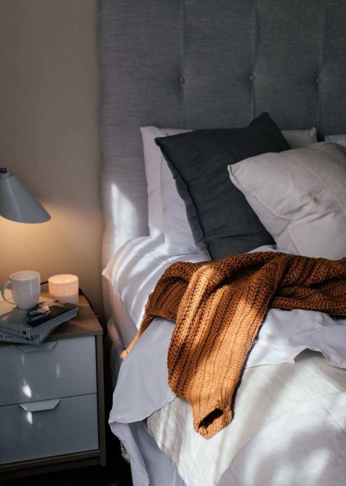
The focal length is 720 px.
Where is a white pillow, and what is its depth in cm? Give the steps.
Pixel: (168, 193)
Edge pixels: (147, 210), (314, 127)
Size in pixels = √((314 - 147)² + (210 - 127)²) = 186 px
True size ≈ 60.6 cm
Distance from the camera = focal length × true size / size in pixels = 720 × 60.6 / 186 = 234.6 cm
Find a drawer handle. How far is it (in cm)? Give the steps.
Pixel: (39, 405)
Edge pixels: (20, 407), (59, 402)
Size in pixels = √((59 - 20)² + (407 - 402)²) = 39 px
True size ≈ 11.4 cm
Distance from the camera = focal length × true size / size in pixels = 720 × 11.4 / 39 = 210.5 cm
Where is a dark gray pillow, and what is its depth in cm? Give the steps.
Pixel: (215, 184)
Edge pixels: (219, 129), (222, 257)
Size in pixels = √((222 - 219)² + (257 - 129)²) = 128 px
True size ≈ 38.0 cm
Distance from the camera = focal length × true size / size in pixels = 720 × 38.0 / 128 = 213.8 cm
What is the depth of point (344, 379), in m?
1.503
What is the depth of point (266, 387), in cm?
150.3
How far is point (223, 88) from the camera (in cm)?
248.2
